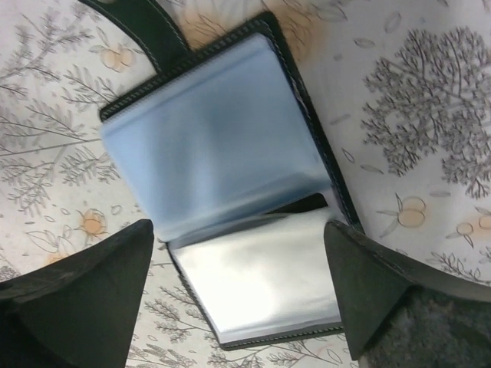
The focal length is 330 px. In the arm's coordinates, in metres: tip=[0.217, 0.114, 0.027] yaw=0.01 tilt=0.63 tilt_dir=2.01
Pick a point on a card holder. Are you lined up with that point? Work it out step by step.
Card holder: pixel (213, 136)
Spot straight below the gripper: (249, 214)
Offset right in the image ≈ -0.016 m
Offset up in the image ≈ 0.039 m
Image right, in the arm's axes = (cos(yaw), sin(yaw)) = (cos(0.01), sin(0.01)) = (1.000, 0.010)
Image up, in the arm's axes = (-sin(yaw), cos(yaw)) = (-0.010, 1.000)
Move = offset right × image right + offset up × image up = -0.016 × (1.000, 0.010) + 0.039 × (-0.010, 1.000) = (-0.016, 0.039) m
Target = tip + move = (0.217, 0.114) + (-0.016, 0.039) = (0.201, 0.153) m
Length of the move = √((-0.016)² + 0.039²) = 0.042 m
Lined up (within 0.02 m)? 0.042 ≥ 0.02, so no
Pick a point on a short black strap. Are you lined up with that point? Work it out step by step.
Short black strap: pixel (138, 15)
Spot straight below the gripper: (249, 214)
Offset right in the image ≈ -0.055 m
Offset up in the image ≈ 0.095 m
Image right, in the arm's axes = (cos(yaw), sin(yaw)) = (cos(0.01), sin(0.01)) = (1.000, 0.010)
Image up, in the arm's axes = (-sin(yaw), cos(yaw)) = (-0.010, 1.000)
Move = offset right × image right + offset up × image up = -0.055 × (1.000, 0.010) + 0.095 × (-0.010, 1.000) = (-0.056, 0.094) m
Target = tip + move = (0.217, 0.114) + (-0.056, 0.094) = (0.161, 0.208) m
Length of the move = √((-0.056)² + 0.094²) = 0.109 m
Lined up (within 0.02 m)? 0.109 ≥ 0.02, so no
